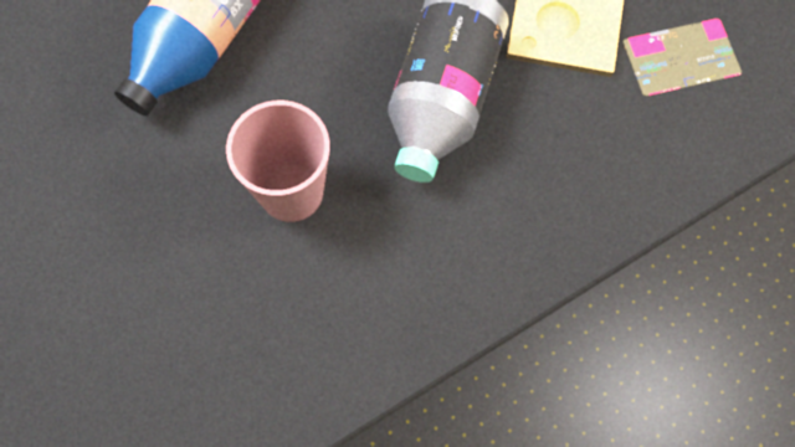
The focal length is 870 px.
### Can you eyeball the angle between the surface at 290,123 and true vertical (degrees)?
7

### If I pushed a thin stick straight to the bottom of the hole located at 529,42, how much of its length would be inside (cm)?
0.4

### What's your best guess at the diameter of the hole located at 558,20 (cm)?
3.7

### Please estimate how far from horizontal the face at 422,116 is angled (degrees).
38

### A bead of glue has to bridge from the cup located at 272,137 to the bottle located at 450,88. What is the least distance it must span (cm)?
5.2

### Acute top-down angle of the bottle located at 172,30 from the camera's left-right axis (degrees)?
61

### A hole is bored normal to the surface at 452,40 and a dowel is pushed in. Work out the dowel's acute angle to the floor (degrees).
89

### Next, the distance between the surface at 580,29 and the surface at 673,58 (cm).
8.1

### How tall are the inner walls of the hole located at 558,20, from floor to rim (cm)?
0.7

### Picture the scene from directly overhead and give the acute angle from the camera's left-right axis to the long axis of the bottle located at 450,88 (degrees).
73

